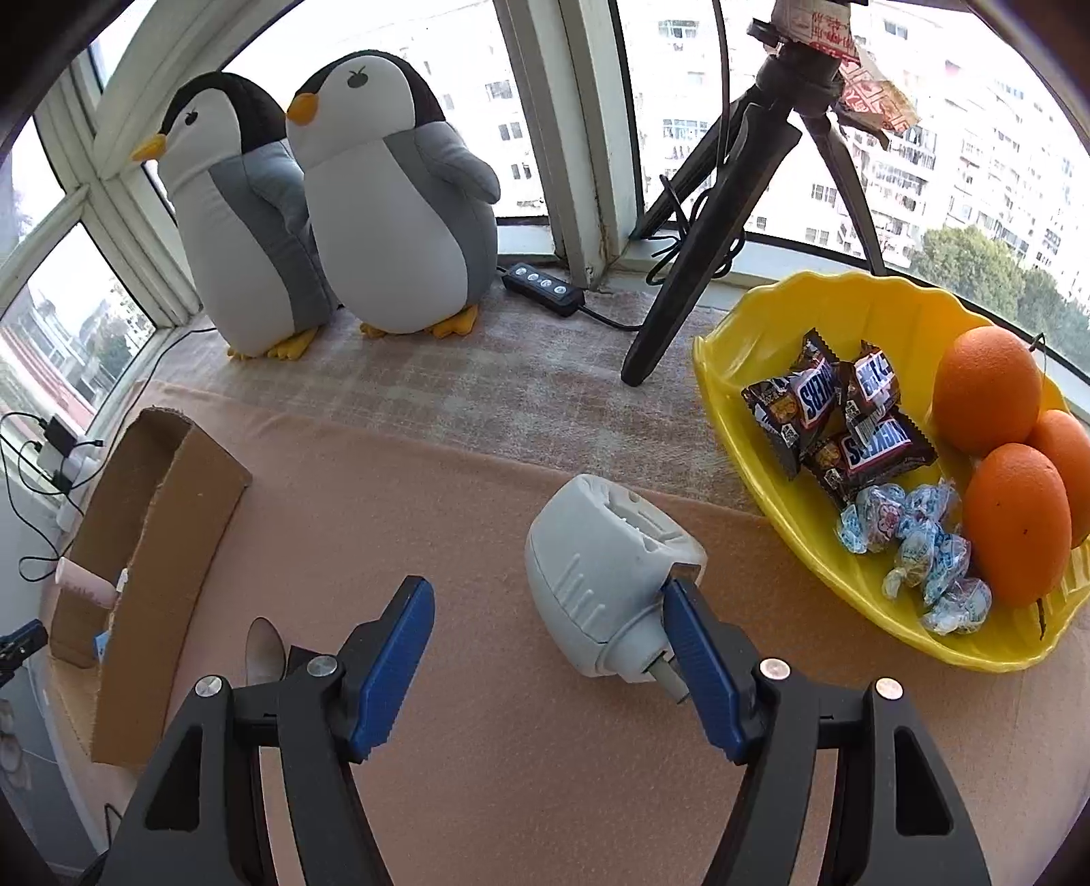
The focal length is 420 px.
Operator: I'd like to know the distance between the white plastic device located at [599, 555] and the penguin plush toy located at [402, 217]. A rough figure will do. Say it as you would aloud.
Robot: twenty-one centimetres
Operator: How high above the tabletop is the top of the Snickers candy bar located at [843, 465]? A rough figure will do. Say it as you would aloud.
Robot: three centimetres
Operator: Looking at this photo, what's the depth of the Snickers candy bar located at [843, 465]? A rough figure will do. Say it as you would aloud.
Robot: fifteen centimetres
